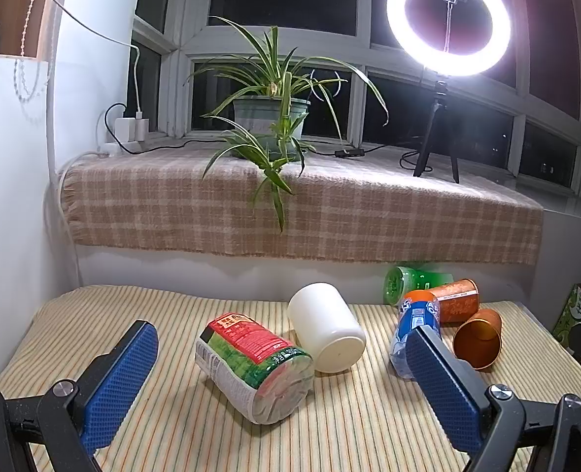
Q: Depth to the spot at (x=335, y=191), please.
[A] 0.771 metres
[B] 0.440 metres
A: [B]
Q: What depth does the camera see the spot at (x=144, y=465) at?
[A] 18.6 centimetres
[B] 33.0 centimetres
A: [A]
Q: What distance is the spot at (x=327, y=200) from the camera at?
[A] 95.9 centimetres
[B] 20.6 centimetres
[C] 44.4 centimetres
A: [C]
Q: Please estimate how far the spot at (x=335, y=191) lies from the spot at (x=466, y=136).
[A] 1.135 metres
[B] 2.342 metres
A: [A]
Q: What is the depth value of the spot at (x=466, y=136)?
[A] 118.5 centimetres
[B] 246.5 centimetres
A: [A]
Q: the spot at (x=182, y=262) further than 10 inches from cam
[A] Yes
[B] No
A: [A]
